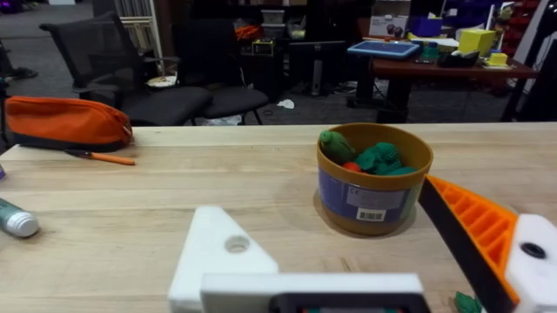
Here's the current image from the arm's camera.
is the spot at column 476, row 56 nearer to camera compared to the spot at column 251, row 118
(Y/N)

Y.

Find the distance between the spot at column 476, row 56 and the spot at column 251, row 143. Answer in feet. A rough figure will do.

4 feet.

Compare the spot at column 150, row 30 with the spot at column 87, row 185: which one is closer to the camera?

The spot at column 87, row 185.

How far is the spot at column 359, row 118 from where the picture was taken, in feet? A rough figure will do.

9 feet.

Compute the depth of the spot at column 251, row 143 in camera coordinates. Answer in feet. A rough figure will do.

2 feet.

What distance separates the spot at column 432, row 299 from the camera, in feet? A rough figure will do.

1 foot.

